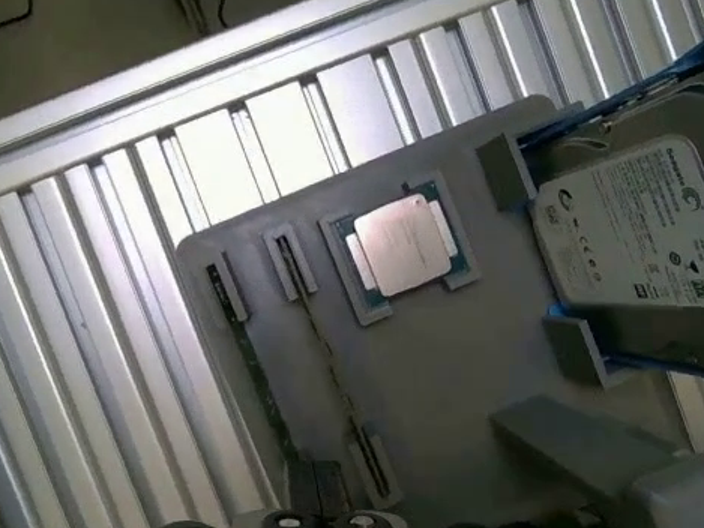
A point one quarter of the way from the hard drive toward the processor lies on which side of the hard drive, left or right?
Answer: Left.
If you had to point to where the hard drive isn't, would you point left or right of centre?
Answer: Left.
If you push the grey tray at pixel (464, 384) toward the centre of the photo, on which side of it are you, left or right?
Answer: Right.
